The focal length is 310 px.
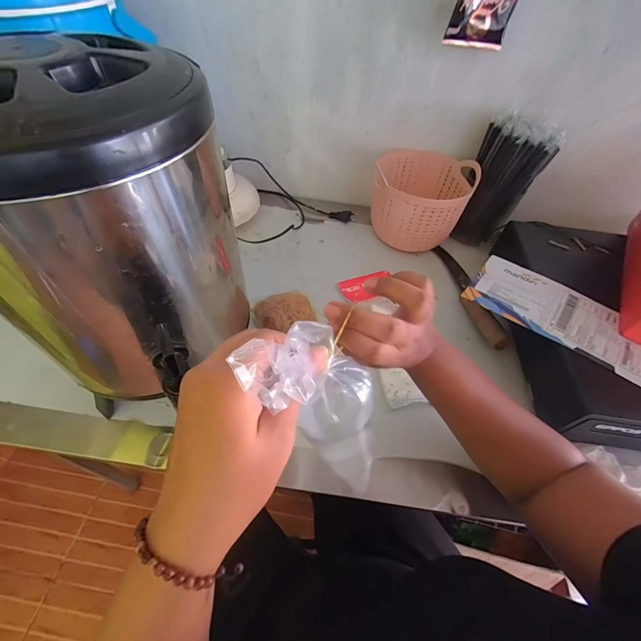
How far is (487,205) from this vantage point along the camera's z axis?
1.874 feet

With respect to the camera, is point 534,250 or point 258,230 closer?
point 534,250

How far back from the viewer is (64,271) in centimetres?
23.9

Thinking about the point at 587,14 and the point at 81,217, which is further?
the point at 587,14

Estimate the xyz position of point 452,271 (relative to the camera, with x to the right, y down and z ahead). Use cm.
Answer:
(25.1, -9.3, 60.0)

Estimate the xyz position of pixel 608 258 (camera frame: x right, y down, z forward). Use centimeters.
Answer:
(46.8, -10.0, 51.0)

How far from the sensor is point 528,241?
20.30 inches

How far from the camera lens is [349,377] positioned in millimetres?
216

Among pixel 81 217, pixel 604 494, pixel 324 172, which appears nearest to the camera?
pixel 81 217

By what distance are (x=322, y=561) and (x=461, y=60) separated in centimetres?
76.9

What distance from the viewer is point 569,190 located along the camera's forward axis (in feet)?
2.26

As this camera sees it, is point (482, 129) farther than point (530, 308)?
Yes

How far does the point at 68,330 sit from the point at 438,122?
2.110 ft

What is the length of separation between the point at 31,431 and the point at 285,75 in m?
0.66

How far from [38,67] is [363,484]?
1.177 feet

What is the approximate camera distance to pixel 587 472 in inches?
11.59

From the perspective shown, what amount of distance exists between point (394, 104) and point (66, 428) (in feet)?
2.30

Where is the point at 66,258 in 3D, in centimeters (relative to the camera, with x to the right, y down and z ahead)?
(-18.9, -4.6, 23.4)

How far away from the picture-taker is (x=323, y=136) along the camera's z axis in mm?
632

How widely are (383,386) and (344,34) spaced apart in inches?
21.68

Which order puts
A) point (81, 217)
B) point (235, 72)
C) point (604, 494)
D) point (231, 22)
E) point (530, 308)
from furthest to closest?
point (235, 72)
point (231, 22)
point (530, 308)
point (604, 494)
point (81, 217)

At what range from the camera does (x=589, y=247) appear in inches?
20.21

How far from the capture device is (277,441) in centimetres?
16.8
